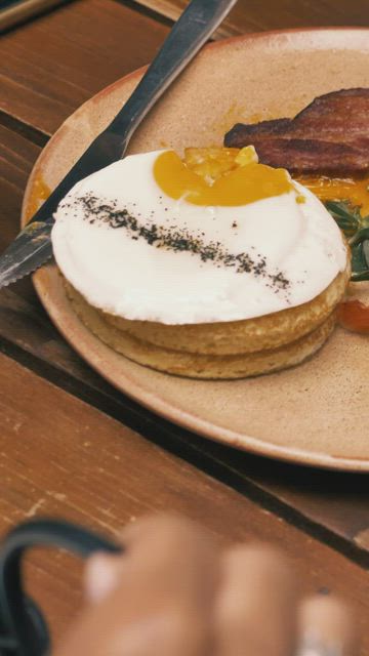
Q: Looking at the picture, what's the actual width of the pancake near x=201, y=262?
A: Around 101 mm
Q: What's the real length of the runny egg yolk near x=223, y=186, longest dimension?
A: Around 49 mm
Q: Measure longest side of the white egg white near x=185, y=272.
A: Around 100 mm
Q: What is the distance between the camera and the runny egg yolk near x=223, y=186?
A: Around 566 mm
